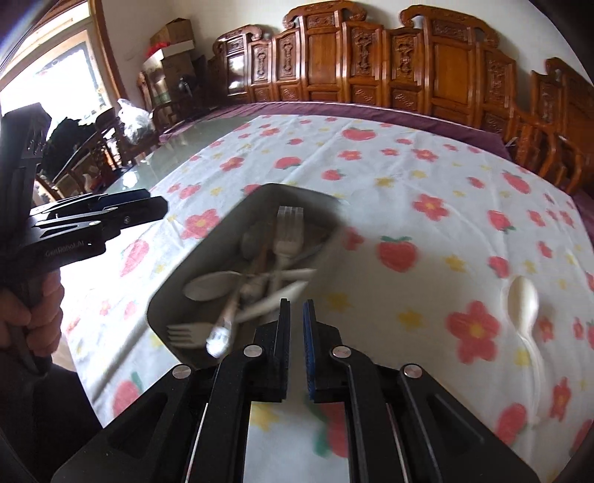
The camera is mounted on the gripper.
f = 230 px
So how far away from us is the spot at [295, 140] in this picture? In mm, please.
475

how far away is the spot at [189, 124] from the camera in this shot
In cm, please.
127.0

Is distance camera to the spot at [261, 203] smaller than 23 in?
Yes.

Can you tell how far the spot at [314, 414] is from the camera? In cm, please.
15.0

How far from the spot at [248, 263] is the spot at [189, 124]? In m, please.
1.492

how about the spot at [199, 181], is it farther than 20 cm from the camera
Yes.

